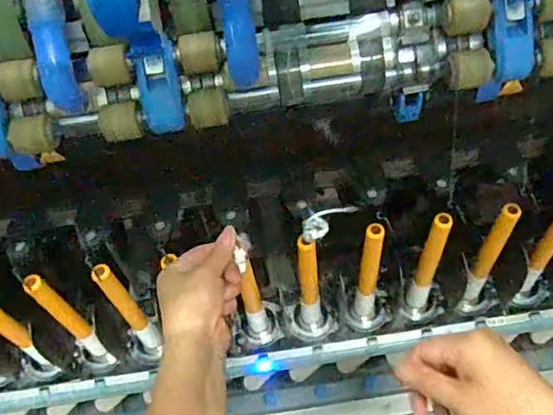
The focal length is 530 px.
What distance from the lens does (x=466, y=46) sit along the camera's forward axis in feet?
1.40

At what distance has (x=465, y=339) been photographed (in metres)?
0.39

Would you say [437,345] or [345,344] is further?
[345,344]

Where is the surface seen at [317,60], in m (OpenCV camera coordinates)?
(0.034, -0.121, 0.432)

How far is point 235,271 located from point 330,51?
0.21m

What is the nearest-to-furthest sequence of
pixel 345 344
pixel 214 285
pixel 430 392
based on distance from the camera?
1. pixel 430 392
2. pixel 214 285
3. pixel 345 344

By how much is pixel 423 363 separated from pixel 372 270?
188 millimetres

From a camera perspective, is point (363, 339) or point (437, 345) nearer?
point (437, 345)

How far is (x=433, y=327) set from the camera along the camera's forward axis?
2.188 feet

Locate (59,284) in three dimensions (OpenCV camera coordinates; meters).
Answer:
(-0.226, 0.080, 0.548)

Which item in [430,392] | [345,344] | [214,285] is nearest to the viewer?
[430,392]

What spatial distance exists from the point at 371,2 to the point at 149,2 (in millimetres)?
176

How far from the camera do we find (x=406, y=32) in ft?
1.39

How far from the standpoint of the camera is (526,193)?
0.57m

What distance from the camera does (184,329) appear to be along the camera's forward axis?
1.371 feet

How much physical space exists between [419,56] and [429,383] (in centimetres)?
25.7

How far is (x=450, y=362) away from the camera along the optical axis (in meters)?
0.39

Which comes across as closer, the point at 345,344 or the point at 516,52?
the point at 516,52

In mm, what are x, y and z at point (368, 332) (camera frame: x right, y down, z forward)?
(118, 161, 680)

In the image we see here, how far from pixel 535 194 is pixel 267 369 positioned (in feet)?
1.22

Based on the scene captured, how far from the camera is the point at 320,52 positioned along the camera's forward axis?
43.1 centimetres

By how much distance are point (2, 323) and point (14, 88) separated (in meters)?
0.29

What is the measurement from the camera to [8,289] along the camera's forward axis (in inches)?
21.45
